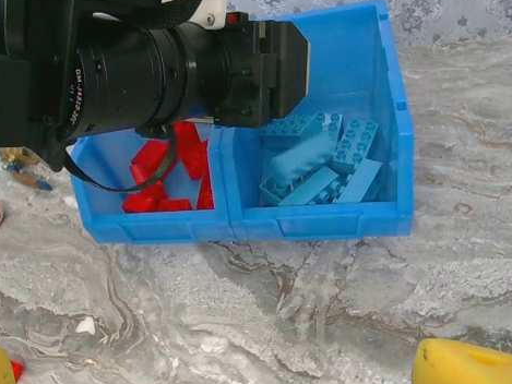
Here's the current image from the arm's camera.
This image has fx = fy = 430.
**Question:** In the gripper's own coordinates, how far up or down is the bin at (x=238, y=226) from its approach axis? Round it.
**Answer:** 11 cm down

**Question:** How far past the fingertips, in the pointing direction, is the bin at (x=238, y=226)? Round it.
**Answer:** About 27 cm

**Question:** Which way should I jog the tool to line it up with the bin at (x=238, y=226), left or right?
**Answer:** Right

